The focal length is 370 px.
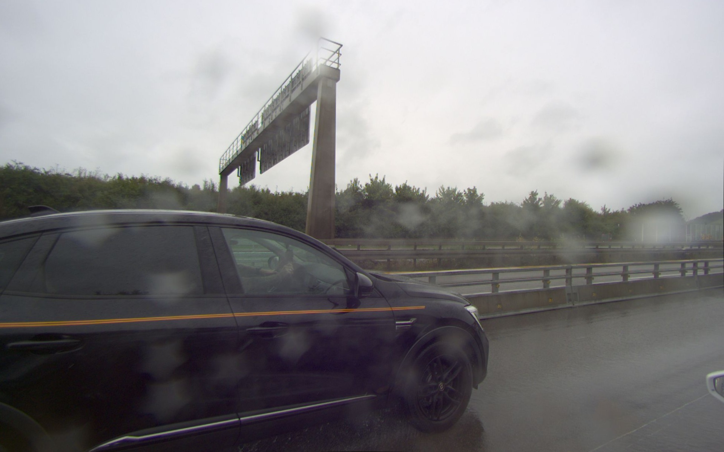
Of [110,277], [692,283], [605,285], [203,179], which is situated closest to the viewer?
[110,277]

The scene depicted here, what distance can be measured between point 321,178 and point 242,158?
16.8 meters

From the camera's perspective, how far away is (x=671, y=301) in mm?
9462

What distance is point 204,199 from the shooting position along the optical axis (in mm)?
35685

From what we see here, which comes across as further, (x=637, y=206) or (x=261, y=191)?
(x=637, y=206)

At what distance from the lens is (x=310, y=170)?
14134mm

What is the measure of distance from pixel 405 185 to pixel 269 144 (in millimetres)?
27095

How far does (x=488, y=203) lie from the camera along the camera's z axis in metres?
60.0

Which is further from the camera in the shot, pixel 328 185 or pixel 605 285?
pixel 328 185

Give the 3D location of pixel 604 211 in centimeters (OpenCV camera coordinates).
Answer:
(4783, -322, 7420)

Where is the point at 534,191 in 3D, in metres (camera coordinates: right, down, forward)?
(27.20, -5.76, 59.68)

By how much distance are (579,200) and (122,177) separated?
7871 cm

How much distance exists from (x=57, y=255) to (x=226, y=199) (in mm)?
36362

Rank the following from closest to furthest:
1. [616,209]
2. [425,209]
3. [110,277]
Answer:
[110,277] → [425,209] → [616,209]

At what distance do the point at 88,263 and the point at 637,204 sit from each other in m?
98.1

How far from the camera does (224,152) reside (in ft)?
104

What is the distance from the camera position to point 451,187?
50.6 m

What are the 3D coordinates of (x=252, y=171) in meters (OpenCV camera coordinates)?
(-8.34, -4.06, 27.58)

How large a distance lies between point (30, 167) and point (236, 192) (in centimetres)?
1608

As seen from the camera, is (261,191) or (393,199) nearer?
(261,191)

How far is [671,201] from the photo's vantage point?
251 feet

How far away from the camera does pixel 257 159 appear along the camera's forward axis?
84.6 ft

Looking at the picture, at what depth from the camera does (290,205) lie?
38.4 meters
